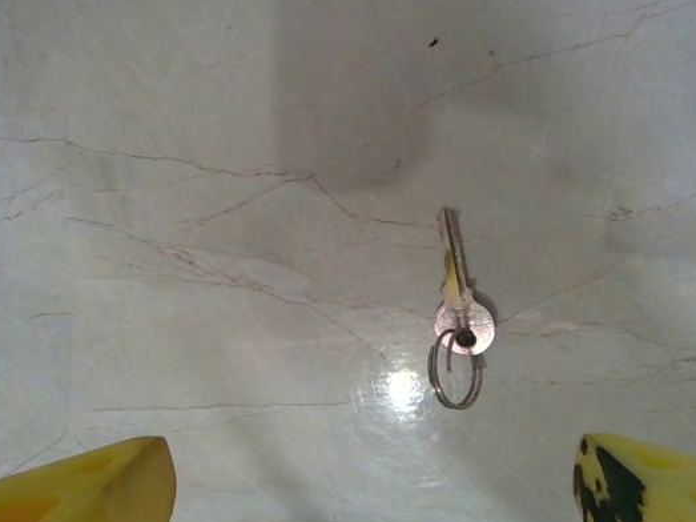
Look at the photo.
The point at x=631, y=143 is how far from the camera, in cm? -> 11.7
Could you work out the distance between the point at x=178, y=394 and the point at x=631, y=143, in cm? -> 15.2
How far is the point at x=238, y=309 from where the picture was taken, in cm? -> 15.9
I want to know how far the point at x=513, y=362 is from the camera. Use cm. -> 14.0
